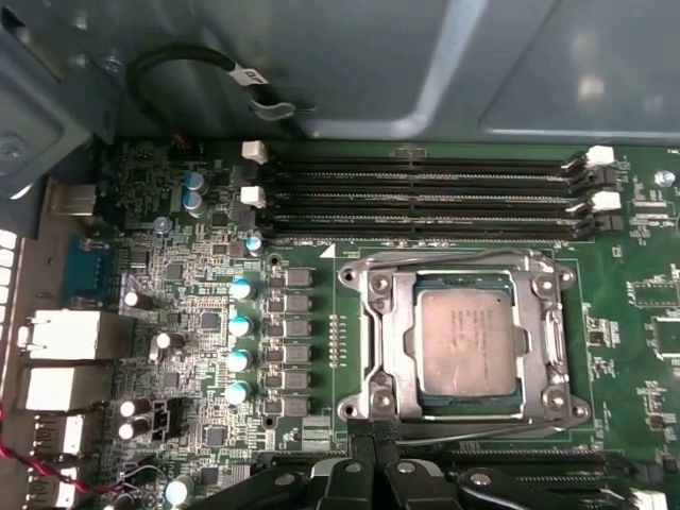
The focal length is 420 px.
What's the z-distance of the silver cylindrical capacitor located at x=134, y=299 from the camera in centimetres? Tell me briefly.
16.5 centimeters or so.
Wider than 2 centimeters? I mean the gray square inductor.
Yes
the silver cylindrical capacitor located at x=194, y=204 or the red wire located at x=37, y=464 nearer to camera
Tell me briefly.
Looks like the red wire.
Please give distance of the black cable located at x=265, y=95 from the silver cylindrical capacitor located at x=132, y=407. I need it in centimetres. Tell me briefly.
Around 13.1 centimeters.
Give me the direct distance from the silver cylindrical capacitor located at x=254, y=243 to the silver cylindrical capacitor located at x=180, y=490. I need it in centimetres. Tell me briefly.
approx 9.8 centimeters
